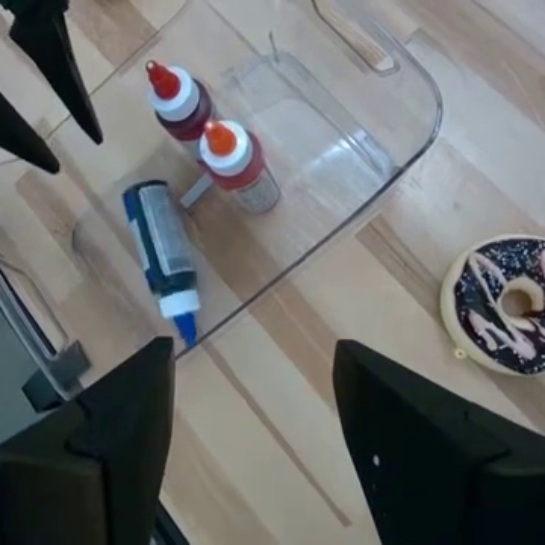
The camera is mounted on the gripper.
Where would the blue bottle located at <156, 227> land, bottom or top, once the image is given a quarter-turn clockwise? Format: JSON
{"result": "top"}
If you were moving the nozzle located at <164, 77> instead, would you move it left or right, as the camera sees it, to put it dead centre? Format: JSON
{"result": "right"}
